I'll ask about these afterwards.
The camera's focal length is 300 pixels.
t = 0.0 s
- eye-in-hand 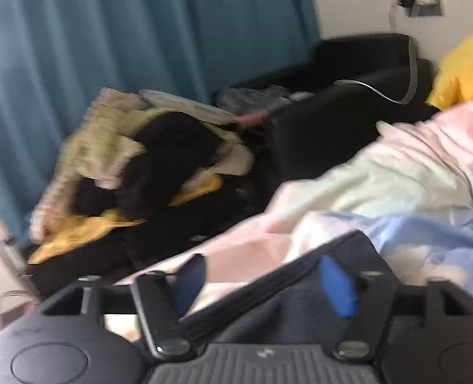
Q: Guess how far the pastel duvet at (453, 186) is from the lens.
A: 0.272 m
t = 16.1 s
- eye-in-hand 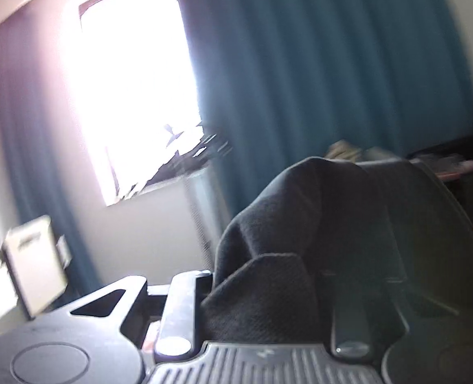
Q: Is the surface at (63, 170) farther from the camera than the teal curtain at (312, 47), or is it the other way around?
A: the surface at (63, 170)
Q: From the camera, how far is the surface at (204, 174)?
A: 1.396 m
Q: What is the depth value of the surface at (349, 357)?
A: 0.051 m
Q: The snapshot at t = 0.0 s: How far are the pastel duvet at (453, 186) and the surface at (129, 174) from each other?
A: 0.762 m
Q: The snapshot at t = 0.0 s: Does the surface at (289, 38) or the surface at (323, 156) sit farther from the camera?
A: the surface at (289, 38)
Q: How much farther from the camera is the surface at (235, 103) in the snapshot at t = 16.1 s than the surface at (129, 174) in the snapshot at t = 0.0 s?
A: 0.698 m
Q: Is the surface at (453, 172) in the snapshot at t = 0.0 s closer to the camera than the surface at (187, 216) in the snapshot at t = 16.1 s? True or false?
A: true
